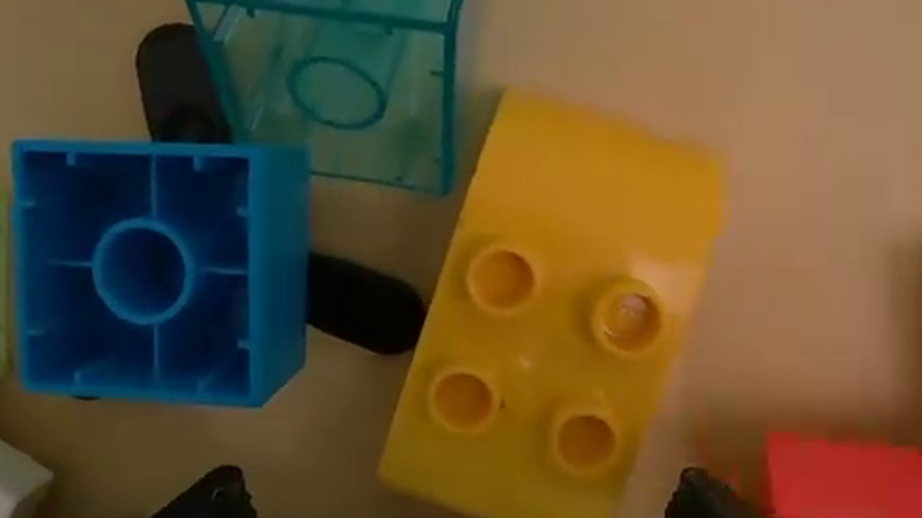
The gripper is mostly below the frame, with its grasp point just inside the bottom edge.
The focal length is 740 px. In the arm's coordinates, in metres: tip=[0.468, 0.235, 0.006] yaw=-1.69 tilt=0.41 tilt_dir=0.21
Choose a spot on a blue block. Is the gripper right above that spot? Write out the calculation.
Blue block: pixel (160, 250)
Where the gripper would land: (461, 496)
Error right in the picture ≈ -0.038 m
Error up in the picture ≈ 0.034 m
Picture right, in the arm's axes = (cos(yaw), sin(yaw)) = (cos(-1.69), sin(-1.69)) = (-0.119, -0.993)
Picture up, in the arm's axes = (-sin(yaw), cos(yaw)) = (0.993, -0.119)
Move = error right × picture right + error up × picture up = -0.038 × (-0.119, -0.993) + 0.034 × (0.993, -0.119) = (0.038, 0.034) m
New position = tip + move = (0.468, 0.235) + (0.038, 0.034) = (0.506, 0.269) m
Distance to move = √(0.038² + 0.034²) = 0.051 m
Lined up (within 0.02 m)? 0.051 ≥ 0.02, so no
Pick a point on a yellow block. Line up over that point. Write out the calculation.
Yellow block: pixel (573, 273)
Where the gripper would land: (461, 496)
Error right in the picture ≈ 0.015 m
Error up in the picture ≈ 0.030 m
Picture right, in the arm's axes = (cos(yaw), sin(yaw)) = (cos(-1.69), sin(-1.69)) = (-0.119, -0.993)
Picture up, in the arm's axes = (-sin(yaw), cos(yaw)) = (0.993, -0.119)
Move = error right × picture right + error up × picture up = 0.015 × (-0.119, -0.993) + 0.030 × (0.993, -0.119) = (0.028, -0.018) m
New position = tip + move = (0.468, 0.235) + (0.028, -0.018) = (0.496, 0.217) m
Distance to move = √(0.028² + (-0.018)²) = 0.033 m
Lined up to begin with (within 0.02 m)? 0.033 ≥ 0.02, so no
